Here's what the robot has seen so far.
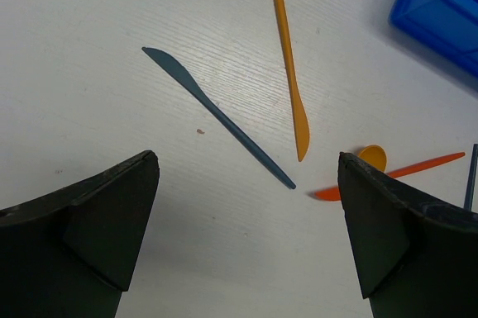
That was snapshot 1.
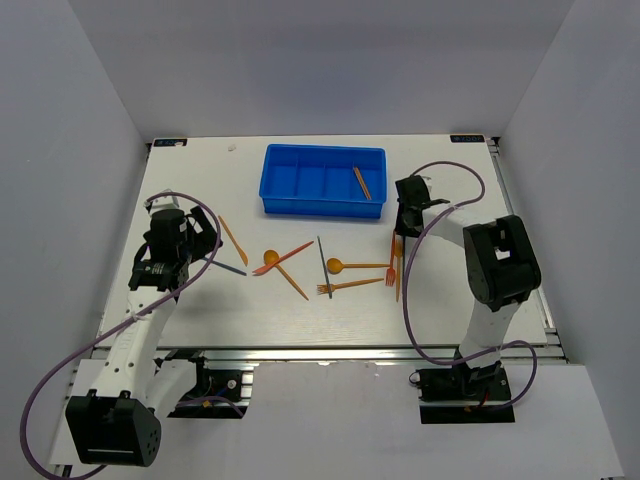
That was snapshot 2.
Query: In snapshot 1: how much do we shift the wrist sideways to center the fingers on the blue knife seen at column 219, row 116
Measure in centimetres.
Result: left: 3.1 centimetres
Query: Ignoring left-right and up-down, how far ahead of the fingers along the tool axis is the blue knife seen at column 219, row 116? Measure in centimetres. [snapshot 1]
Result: 11.2 centimetres
